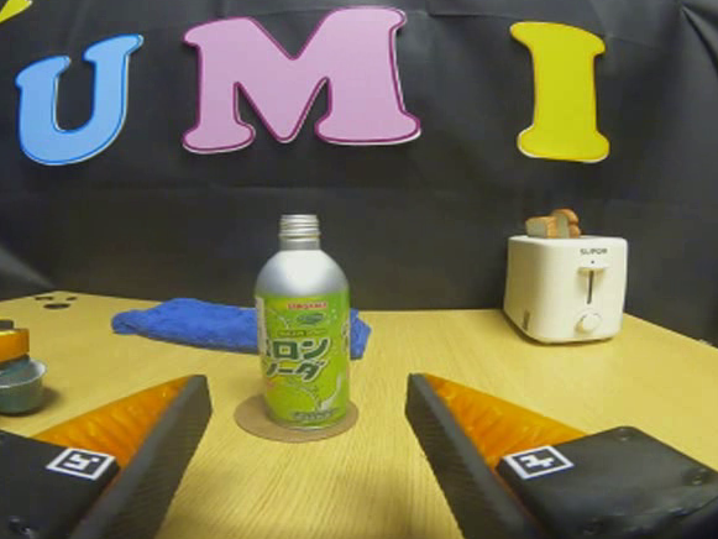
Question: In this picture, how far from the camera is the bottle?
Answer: About 25.6 centimetres

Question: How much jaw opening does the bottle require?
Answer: About 6.6 centimetres

